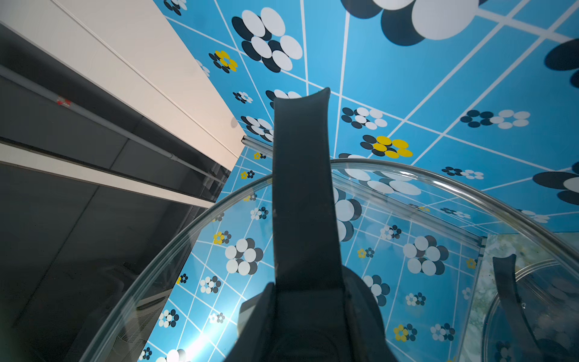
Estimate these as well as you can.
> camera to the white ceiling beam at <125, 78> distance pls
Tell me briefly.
Around 141.8 cm.
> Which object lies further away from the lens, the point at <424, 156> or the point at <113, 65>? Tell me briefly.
It would be the point at <113, 65>.
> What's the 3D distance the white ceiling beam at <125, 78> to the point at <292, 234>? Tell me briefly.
roughly 192.9 cm
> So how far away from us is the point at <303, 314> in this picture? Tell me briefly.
The point at <303, 314> sits about 8.0 cm away.
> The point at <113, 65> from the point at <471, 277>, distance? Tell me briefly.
About 216.2 cm apart.
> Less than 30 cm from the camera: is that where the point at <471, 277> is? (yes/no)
no
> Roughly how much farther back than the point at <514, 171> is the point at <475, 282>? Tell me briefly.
My estimate is 26.6 cm.
